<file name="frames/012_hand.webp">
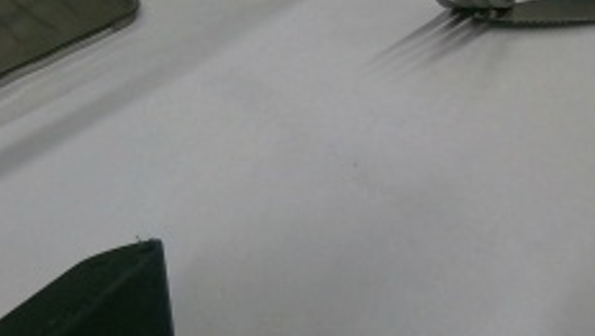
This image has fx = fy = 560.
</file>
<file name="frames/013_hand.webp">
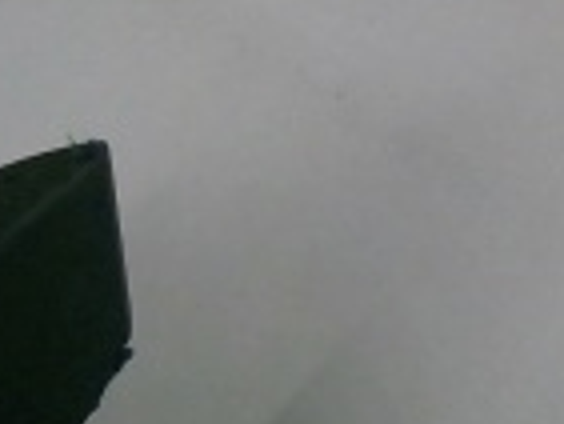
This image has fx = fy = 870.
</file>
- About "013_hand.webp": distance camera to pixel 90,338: 8.6 cm
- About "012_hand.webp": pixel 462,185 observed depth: 15.6 cm
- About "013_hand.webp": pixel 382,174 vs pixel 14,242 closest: Pixel 14,242
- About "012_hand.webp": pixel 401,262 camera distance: 13.9 cm
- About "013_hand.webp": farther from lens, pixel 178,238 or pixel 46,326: Pixel 178,238
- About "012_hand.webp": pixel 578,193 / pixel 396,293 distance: 6.6 cm
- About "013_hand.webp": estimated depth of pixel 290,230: 14.7 cm
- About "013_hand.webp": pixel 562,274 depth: 14.0 cm
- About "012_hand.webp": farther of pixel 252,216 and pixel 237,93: Pixel 237,93
